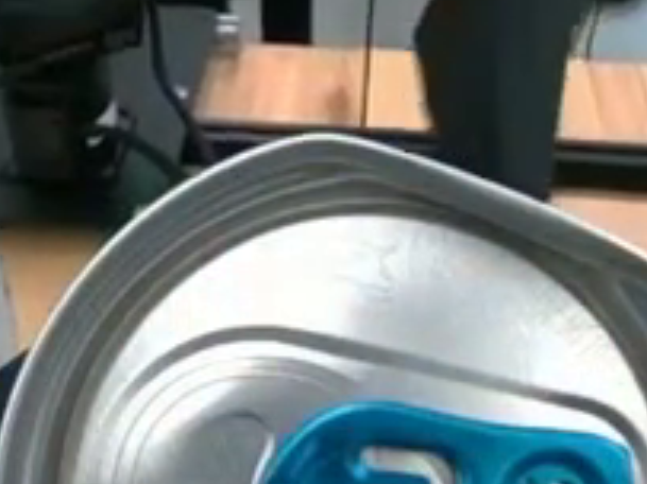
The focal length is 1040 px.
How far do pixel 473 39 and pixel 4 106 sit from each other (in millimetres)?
391

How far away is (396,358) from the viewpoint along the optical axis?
0.075m

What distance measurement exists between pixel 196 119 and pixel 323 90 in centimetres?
9.4

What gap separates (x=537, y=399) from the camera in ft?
0.244

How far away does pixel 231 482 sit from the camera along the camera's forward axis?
72 millimetres

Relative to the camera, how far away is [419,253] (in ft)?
0.253

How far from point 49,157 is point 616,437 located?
0.483 metres

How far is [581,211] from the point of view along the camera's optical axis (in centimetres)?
49.9

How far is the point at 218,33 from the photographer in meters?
0.660

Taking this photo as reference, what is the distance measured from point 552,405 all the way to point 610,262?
11 mm

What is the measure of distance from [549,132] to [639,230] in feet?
1.150

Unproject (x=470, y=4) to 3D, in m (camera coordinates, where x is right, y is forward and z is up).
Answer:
(0.024, 0.170, 0.039)

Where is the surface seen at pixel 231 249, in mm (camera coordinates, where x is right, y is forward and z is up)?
(-7, 77, -1)

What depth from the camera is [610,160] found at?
565mm

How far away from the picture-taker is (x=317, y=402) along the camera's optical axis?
74 millimetres

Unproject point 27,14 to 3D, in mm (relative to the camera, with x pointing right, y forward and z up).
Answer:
(-133, 451, 102)

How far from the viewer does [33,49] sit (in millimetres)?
469
